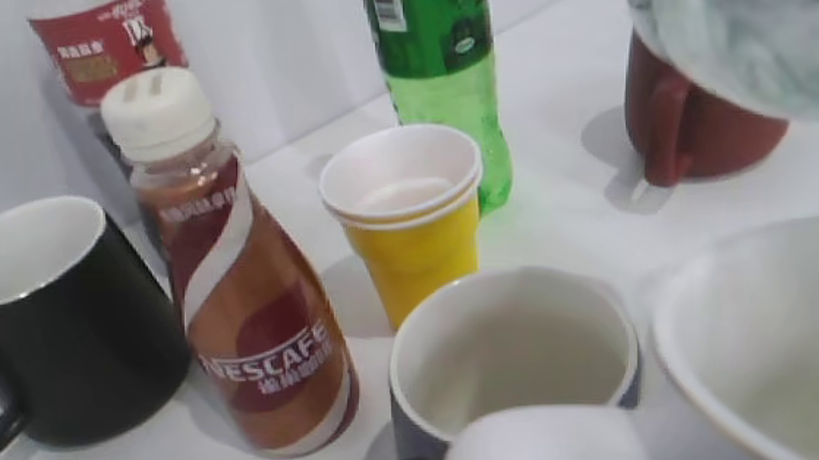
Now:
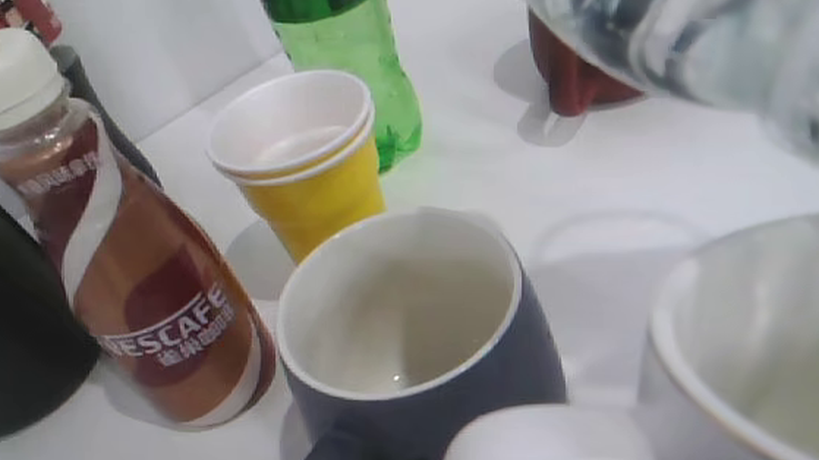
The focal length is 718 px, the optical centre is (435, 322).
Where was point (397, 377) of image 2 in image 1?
hidden
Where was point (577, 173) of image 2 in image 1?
[666, 243]
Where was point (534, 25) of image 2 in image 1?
[632, 97]
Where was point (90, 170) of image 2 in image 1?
[227, 204]
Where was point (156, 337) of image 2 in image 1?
[260, 365]
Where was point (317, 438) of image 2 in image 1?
out of view
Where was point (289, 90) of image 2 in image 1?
[400, 141]
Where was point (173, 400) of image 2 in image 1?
[260, 427]
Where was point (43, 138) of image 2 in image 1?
[189, 171]
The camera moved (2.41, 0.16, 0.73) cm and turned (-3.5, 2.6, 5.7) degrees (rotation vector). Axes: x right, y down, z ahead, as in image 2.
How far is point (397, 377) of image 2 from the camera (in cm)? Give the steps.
Match in image 1: hidden, so can't triangulate
Depth ≈ 27.5 cm
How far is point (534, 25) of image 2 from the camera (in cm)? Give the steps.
Match in image 1: (632, 97)
Lens distortion: small
Corrected for the turn = (632, 97) rotated by (3.5, -2.6, -5.7) degrees = (576, 33)
Disparity in x = 576 − 534 = 42 px
Pixels from centre = 576 − 435 = 141 px
Depth = (focal length × move right − pixels from centre × move ahead) / disparity = (718 × 2.41 − 141 × 0.73) / 42 = (1730.38 − 102.93) / 42 = 1627.45 / 42 = 38.7 cm
